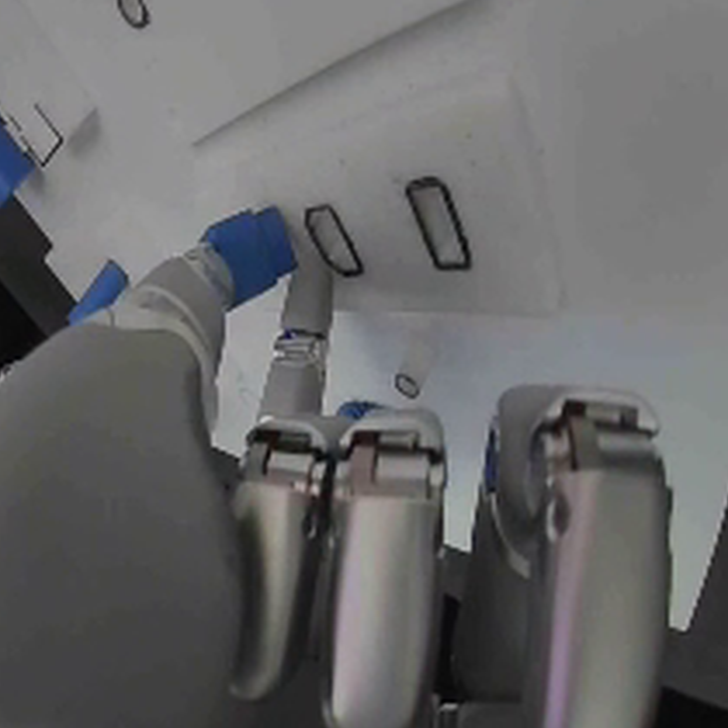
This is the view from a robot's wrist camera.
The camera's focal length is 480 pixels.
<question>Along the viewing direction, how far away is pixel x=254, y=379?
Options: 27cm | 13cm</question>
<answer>27cm</answer>
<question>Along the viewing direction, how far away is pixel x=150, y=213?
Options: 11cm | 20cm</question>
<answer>20cm</answer>
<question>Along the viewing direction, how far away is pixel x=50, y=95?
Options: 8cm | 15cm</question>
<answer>15cm</answer>
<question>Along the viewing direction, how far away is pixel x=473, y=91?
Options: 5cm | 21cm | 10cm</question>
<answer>10cm</answer>
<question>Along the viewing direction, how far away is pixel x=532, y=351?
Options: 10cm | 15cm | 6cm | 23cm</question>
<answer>15cm</answer>
